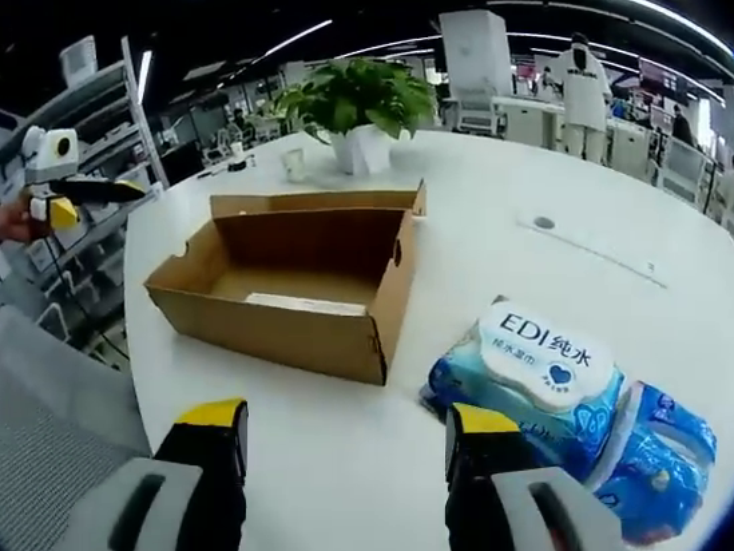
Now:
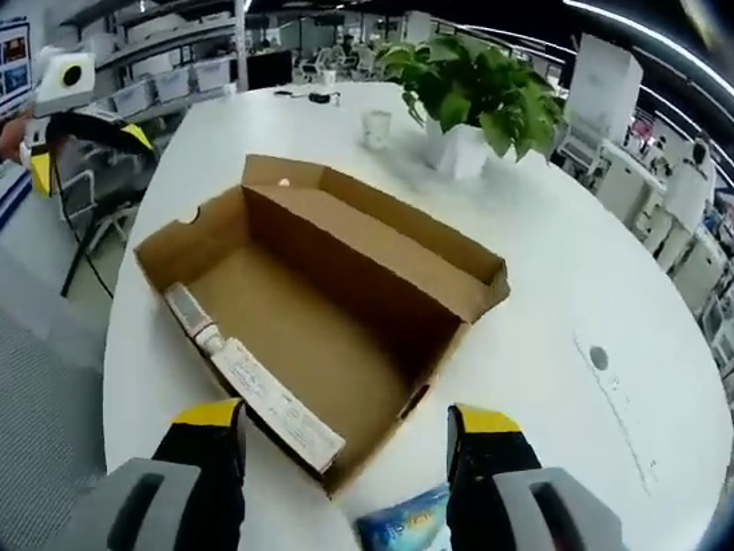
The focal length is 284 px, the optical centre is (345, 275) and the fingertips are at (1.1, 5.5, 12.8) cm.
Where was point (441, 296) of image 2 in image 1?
[383, 209]
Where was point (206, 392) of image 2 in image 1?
[229, 369]
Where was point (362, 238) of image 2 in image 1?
[316, 209]
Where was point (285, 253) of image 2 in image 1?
[264, 255]
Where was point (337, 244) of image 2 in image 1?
[300, 215]
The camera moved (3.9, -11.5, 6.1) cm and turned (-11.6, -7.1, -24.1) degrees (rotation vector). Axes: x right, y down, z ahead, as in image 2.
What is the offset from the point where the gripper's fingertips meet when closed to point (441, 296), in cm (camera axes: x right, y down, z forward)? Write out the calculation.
Same point in image 1: (383, 209)
Lens distortion: small
Without the rotation = (383, 209) rotated by (11.6, 7.1, 24.1) degrees = (461, 175)
Shift in y = 175 − 296 = -121 px
Pixels from centre = 175 − 275 = -100 px
Depth = (focal length × move down − pixels from centre × move ahead) / shift = (284 × (-11.5) − (-100) × 6.1) / (-121) = (-3266 − (-610)) / (-121) = -2656 / (-121) = 22.0 cm
Right of the camera ≈ 7.8 cm
Down from the camera ≈ 1.7 cm
Offset = (right, down, depth) − fingertips = (7.8, 1.7, 22.0) − (1.1, 5.5, 12.8) = (6.7, -3.8, 9.2) cm
Between the fingers? no
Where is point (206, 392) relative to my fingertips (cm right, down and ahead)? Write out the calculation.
Same point in image 1: (229, 369)
Lens distortion: too large to triangulate
Estimated depth ≈ 23.1 cm
Right of the camera ≈ -13.3 cm
Down from the camera ≈ 11.2 cm
Offset = (right, down, depth) − fingertips = (-13.3, 11.2, 23.1) − (1.1, 5.5, 12.8) = (-14.4, 5.7, 10.3) cm
Between the fingers? no
